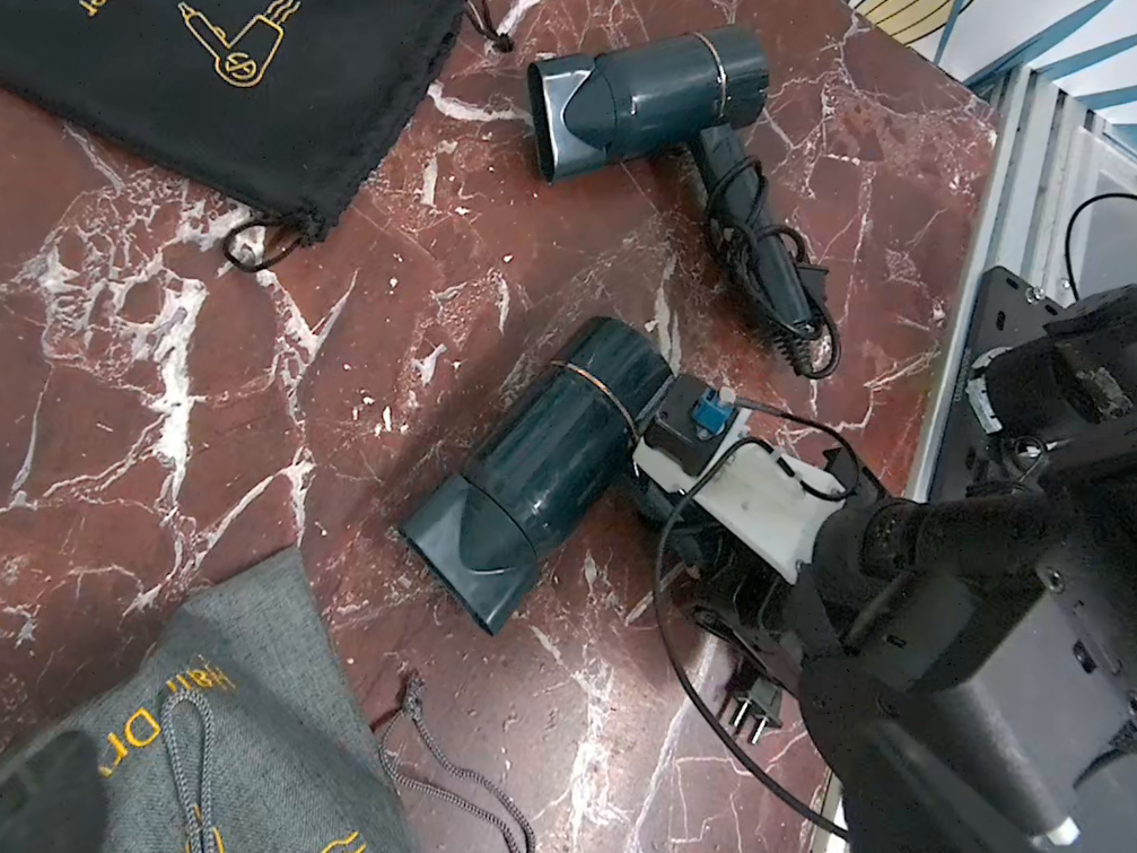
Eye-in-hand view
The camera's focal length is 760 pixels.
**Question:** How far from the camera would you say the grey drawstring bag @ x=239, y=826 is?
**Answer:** Roughly 28.8 centimeters from the viewpoint.

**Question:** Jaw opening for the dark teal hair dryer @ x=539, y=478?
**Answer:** About 6.0 centimeters across.

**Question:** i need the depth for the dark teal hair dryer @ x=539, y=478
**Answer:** Looks like 37.4 centimeters.

